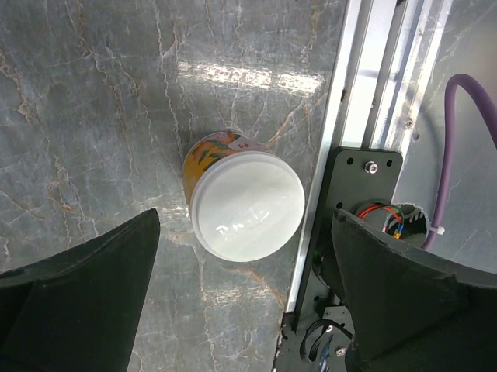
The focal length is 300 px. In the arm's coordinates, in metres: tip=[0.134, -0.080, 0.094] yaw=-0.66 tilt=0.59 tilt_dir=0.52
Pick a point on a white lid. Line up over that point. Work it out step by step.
White lid: at (247, 201)
Going straight down, the gripper lands at: (237, 208)
Error right in the picture ≈ 0.006 m
Error up in the picture ≈ 0.004 m
Picture right, in the arm's axes = (cos(yaw), sin(yaw)) = (cos(-0.66), sin(-0.66)) = (0.790, -0.613)
Picture up, in the arm's axes = (-sin(yaw), cos(yaw)) = (0.613, 0.790)
Move = error right · picture right + error up · picture up = 0.006 · (0.790, -0.613) + 0.004 · (0.613, 0.790) = (0.007, -0.001) m
Target = tip + move = (0.134, -0.080) + (0.007, -0.001) = (0.141, -0.081) m
Length of the move = √(0.007² + (-0.001)²) = 0.007 m
Lined up before the move (within 0.02 m)? 0.007 < 0.02, so yes
